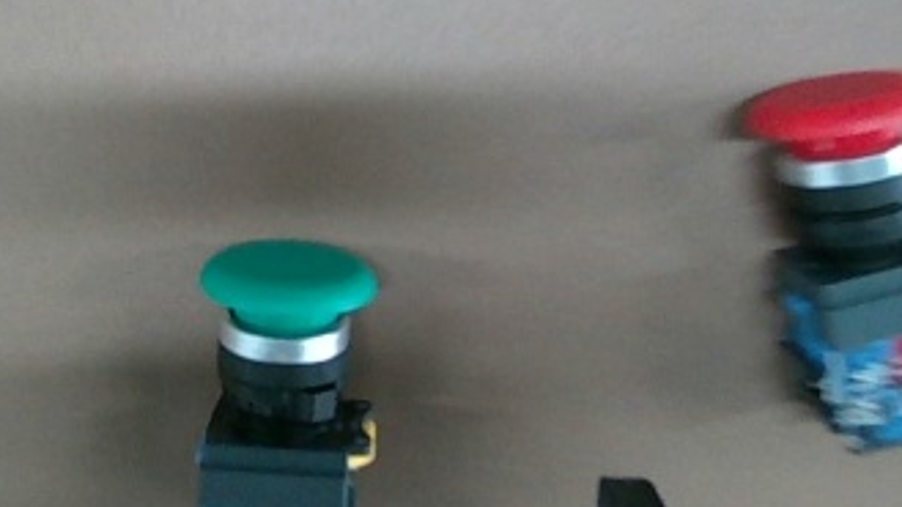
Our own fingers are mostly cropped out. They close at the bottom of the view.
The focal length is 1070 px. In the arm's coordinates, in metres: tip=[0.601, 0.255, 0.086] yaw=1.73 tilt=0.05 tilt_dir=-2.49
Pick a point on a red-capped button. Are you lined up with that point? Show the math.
Red-capped button: at (837, 116)
Where the gripper would land: (320, 370)
Gap right in the image ≈ 0.111 m
Gap up in the image ≈ 0.055 m
Image right, in the arm's axes = (cos(yaw), sin(yaw)) = (cos(1.73), sin(1.73)) = (-0.159, 0.987)
Image up, in the arm's axes = (-sin(yaw), cos(yaw)) = (-0.987, -0.159)
Move = gap right × image right + gap up × image up = 0.111 × (-0.159, 0.987) + 0.055 × (-0.987, -0.159) = (-0.072, 0.101) m
Target = tip + move = (0.601, 0.255) + (-0.072, 0.101) = (0.529, 0.356) m
Length of the move = √((-0.072)² + 0.101²) = 0.124 m
Lined up (within 0.02 m)? 0.124 ≥ 0.02, so no
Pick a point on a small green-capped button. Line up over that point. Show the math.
Small green-capped button: at (283, 286)
Where the gripper would land: (320, 370)
Gap right in the image ≈ -0.008 m
Gap up in the image ≈ 0.019 m
Image right, in the arm's axes = (cos(yaw), sin(yaw)) = (cos(1.73), sin(1.73)) = (-0.159, 0.987)
Image up, in the arm's axes = (-sin(yaw), cos(yaw)) = (-0.987, -0.159)
Move = gap right × image right + gap up × image up = -0.008 × (-0.159, 0.987) + 0.019 × (-0.987, -0.159) = (-0.017, -0.011) m
Target = tip + move = (0.601, 0.255) + (-0.017, -0.011) = (0.584, 0.244) m
Length of the move = √((-0.017)² + (-0.011)²) = 0.02025 m
Already lined up (within 0.02 m)? 0.02025 ≥ 0.02, so no
